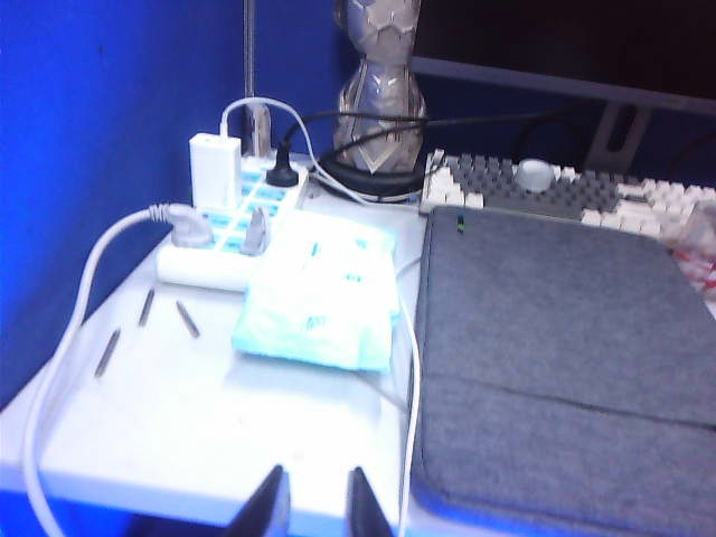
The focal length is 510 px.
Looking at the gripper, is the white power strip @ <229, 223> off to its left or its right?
I'm going with left.

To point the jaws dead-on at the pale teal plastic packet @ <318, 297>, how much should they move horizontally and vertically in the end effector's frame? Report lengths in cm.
The gripper should go 3.0 cm left and 12.3 cm down.

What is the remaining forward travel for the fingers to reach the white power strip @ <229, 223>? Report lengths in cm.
Around 39.4 cm forward.

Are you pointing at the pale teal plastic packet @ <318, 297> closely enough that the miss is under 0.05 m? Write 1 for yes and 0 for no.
0

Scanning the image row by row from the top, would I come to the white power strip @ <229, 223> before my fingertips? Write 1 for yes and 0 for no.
1.

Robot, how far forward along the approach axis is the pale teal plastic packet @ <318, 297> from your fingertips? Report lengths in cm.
Estimated 25.8 cm.

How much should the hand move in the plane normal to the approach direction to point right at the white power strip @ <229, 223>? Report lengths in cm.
The alignment correction needed for the white power strip @ <229, 223> in the gripper's own frame is 13.0 cm left and 12.3 cm down.

